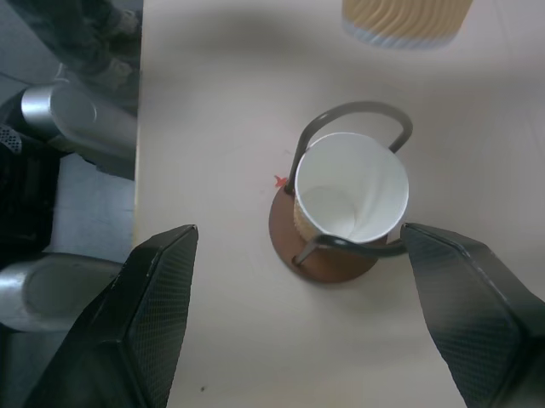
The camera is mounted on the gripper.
**Work out whether the spot at pixel (70, 48) or the spot at pixel (163, 82) is the more distant one.**
The spot at pixel (70, 48)

**What depth would a depth sensor at the camera report for the spot at pixel (183, 104)?**
13.0 in

**Say the depth of the spot at pixel (149, 242).**
3.2 in

**Estimate the distance that separates the spot at pixel (70, 106) and the spot at pixel (255, 39).**
9.5 in

**Quick one: depth of the spot at pixel (70, 106)?**
16.1 in

**What's the camera's distance to the spot at pixel (255, 39)?**
13.9 in

